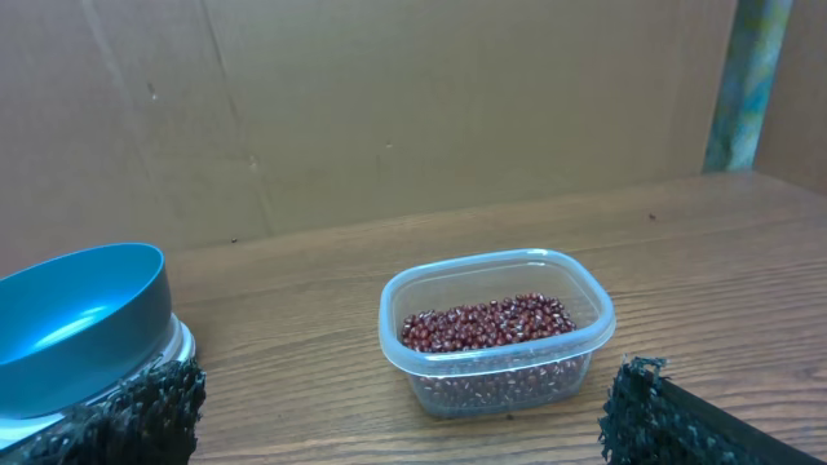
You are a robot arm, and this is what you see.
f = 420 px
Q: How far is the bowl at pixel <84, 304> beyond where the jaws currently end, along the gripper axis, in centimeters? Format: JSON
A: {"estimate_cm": 25.8}
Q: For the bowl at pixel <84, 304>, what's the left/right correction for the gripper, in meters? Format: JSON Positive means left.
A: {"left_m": 0.313}
